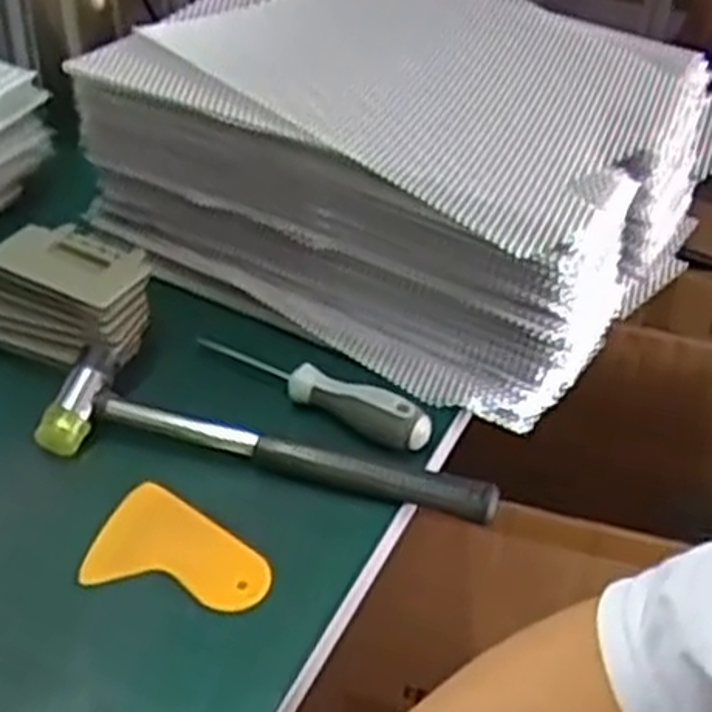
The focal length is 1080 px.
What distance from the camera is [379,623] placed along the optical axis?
73.9 cm

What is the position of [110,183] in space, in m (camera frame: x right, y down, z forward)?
(-0.157, -0.111, 0.707)

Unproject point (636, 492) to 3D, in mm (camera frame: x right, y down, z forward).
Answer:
(235, 115, 896)

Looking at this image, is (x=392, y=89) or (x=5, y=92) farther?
(x=392, y=89)

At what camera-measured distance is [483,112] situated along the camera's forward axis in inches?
31.13

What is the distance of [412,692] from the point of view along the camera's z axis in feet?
2.49

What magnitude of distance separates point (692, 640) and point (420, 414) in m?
0.27

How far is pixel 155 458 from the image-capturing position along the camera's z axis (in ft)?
1.98

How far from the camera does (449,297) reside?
0.61m

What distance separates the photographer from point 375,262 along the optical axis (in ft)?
2.04

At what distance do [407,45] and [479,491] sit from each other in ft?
1.24

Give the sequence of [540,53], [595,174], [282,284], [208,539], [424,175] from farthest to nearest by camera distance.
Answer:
[424,175] → [540,53] → [282,284] → [595,174] → [208,539]

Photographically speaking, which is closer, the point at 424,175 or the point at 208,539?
the point at 208,539

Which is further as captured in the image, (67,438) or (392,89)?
(392,89)

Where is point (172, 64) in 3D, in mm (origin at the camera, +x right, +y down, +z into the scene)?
(-111, -177, 663)

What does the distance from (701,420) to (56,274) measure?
503mm

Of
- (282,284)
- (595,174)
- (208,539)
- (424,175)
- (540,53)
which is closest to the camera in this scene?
(208,539)

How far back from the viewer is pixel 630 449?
869mm

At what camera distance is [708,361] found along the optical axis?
0.80m

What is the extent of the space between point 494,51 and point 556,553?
1.168 feet

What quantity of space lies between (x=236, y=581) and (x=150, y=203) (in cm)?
26.9

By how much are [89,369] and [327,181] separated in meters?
0.17

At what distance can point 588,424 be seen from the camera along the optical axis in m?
0.86
